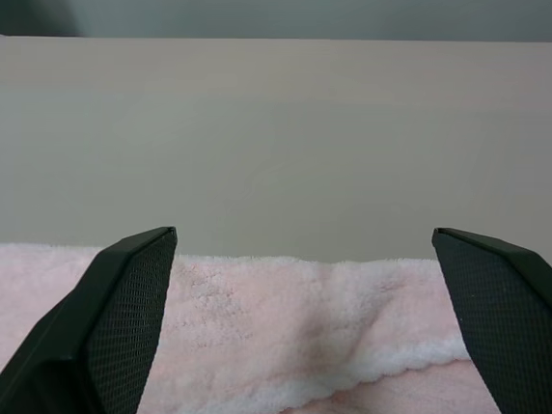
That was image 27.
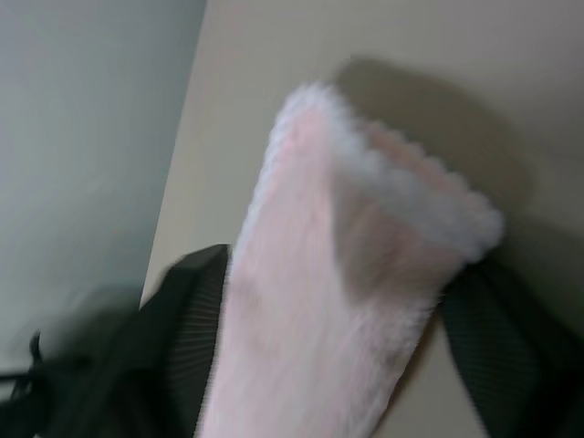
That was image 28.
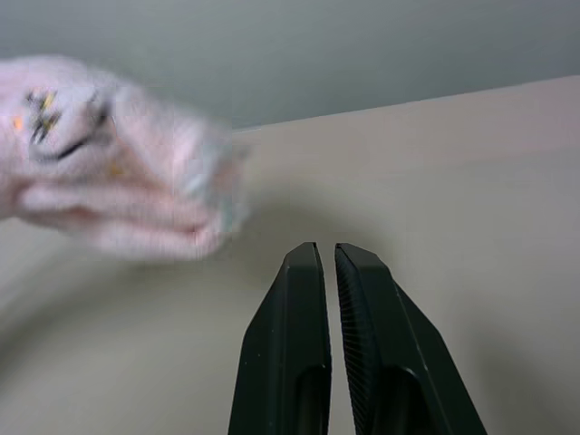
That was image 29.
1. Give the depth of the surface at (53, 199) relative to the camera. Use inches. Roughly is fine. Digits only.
7
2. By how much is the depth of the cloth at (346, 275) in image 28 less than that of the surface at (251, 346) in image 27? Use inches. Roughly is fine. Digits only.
2
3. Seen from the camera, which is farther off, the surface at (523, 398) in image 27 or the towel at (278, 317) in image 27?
towel at (278, 317) in image 27
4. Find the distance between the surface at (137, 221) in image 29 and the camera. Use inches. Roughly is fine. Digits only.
7
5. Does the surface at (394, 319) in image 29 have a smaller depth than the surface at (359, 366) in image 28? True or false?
true
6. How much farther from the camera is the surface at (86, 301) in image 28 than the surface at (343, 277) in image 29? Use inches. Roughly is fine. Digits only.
30
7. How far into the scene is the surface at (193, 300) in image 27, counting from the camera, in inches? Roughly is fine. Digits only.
6
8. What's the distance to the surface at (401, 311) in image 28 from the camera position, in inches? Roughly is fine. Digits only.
3
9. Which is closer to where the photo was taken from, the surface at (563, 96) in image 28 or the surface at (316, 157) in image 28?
surface at (563, 96) in image 28
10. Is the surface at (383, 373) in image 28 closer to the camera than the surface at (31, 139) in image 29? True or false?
true
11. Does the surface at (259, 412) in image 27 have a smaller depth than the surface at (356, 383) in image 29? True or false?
false
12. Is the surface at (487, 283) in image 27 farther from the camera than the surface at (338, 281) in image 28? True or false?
false
